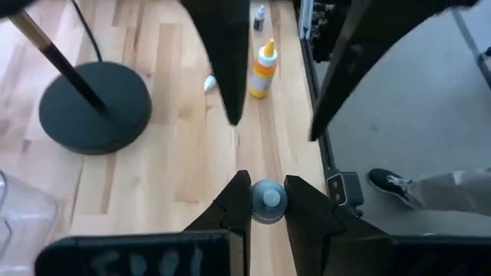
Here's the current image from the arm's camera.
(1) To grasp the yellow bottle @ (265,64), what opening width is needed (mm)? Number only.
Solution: 32
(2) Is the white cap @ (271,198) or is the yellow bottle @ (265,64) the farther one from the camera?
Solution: yellow bottle
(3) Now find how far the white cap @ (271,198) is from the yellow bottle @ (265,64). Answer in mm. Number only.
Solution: 300
